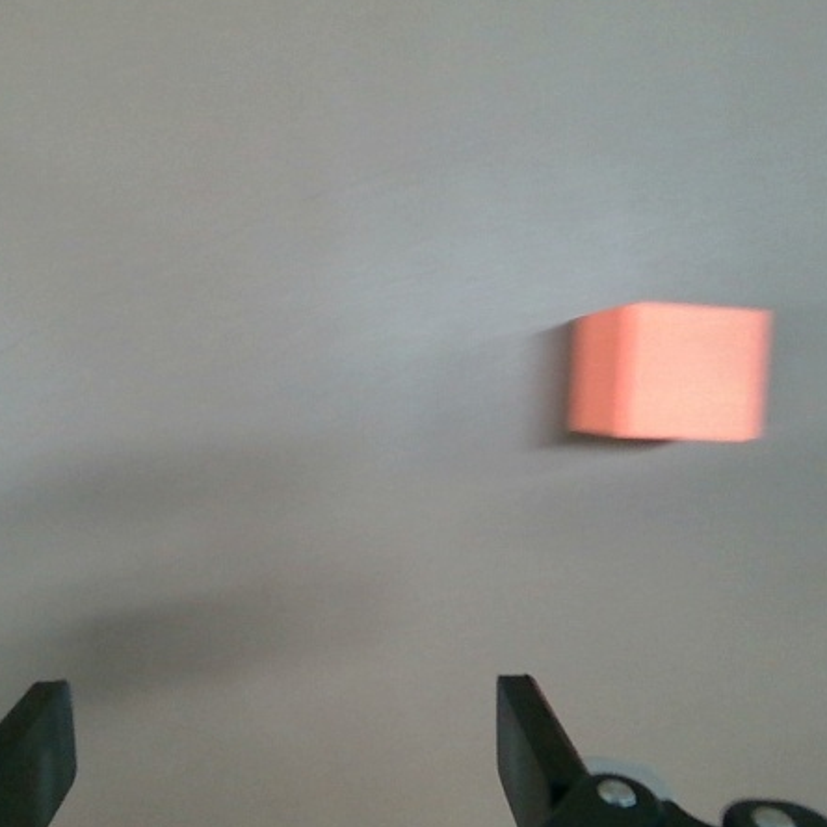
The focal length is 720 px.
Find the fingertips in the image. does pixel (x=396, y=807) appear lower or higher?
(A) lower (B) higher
A
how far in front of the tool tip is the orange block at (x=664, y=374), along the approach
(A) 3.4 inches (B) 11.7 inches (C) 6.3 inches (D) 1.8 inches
C
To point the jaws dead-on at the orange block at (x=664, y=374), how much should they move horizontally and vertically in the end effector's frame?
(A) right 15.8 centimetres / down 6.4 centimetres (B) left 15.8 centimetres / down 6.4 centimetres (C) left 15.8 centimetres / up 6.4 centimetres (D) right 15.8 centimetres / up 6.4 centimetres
D
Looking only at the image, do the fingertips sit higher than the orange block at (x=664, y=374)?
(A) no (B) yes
A
